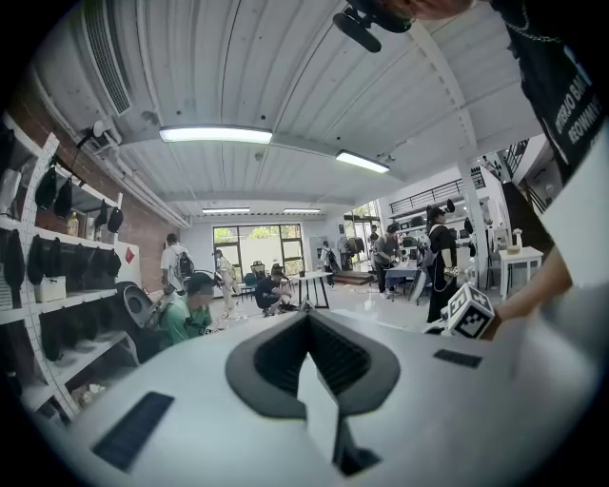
The estimated depth of the point at [390, 128] from the camera is 1.66 metres.
The estimated distance from the point at [260, 301] to the point at [184, 238] is 3.47 metres.
Depth comparison of the point at [304, 173] and the point at [184, 238]: the farther is the point at [184, 238].
